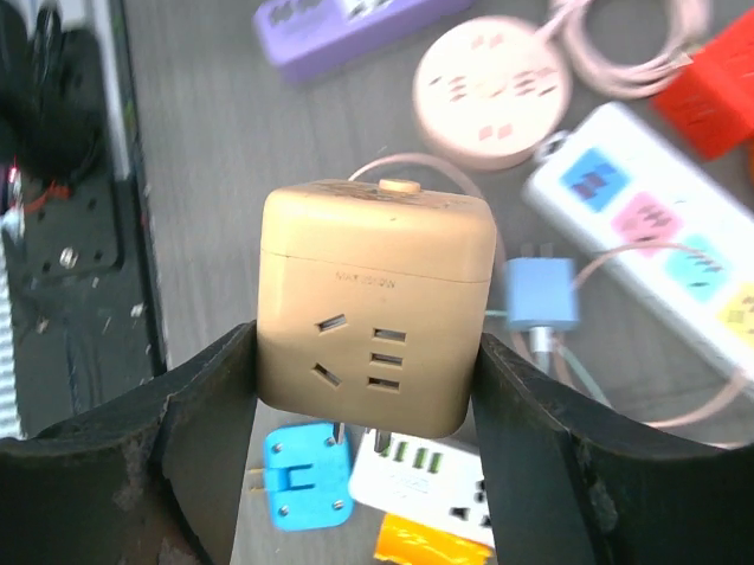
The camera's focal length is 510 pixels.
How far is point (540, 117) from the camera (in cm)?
33.8
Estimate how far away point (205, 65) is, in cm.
39.6
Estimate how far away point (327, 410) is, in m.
0.13
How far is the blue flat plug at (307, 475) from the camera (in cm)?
34.0
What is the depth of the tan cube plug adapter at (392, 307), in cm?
12.5
